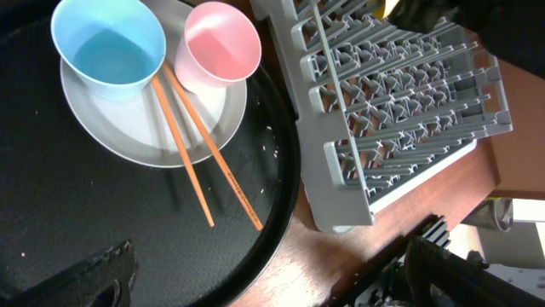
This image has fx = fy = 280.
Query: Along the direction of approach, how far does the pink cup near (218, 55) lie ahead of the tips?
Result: 0.265 m.
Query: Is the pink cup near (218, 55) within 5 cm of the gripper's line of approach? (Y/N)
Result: N.
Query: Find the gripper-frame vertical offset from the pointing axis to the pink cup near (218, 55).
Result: Up 0.035 m.
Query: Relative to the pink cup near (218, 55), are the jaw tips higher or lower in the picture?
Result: Lower.
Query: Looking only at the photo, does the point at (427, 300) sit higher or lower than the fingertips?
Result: Lower.
